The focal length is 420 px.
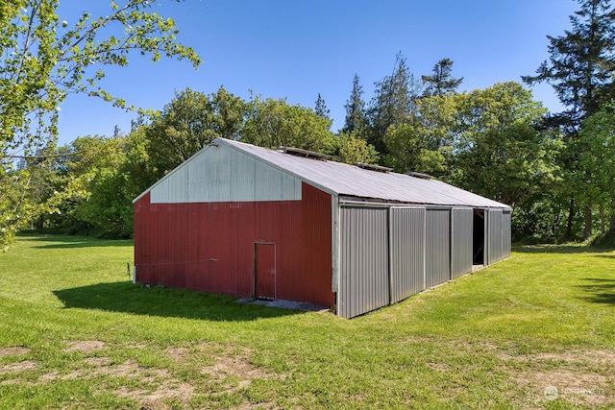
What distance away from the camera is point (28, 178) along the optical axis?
5.94 meters

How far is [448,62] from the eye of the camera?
190 ft

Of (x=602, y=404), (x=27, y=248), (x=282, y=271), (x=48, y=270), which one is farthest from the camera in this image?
(x=27, y=248)

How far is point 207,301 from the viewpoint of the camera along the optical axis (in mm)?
12797

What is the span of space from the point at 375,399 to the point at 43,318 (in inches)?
317

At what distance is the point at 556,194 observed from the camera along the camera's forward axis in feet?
116

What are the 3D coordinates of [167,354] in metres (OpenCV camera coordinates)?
(-2.32, 2.49, 6.97)

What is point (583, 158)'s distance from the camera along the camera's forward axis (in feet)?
97.9

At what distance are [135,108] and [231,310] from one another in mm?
6930

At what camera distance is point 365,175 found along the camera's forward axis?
17516 mm

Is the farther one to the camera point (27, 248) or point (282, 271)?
point (27, 248)

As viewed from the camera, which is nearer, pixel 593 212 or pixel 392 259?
pixel 392 259

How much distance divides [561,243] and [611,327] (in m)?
29.3

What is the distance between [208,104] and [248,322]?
3209 cm

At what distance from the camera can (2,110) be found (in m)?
5.38

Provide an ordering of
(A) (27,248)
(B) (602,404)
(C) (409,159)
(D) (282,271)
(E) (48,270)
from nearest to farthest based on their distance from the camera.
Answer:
(B) (602,404) → (D) (282,271) → (E) (48,270) → (A) (27,248) → (C) (409,159)

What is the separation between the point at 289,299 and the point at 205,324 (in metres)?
2.81

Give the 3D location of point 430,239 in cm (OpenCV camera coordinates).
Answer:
(439, 124, 1507)

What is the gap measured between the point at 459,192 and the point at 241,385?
21.4 metres

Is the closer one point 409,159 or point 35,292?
point 35,292

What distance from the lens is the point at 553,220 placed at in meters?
39.2

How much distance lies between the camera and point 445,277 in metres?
16.4

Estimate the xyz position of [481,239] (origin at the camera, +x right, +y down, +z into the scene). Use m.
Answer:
(9.65, 1.92, 23.28)
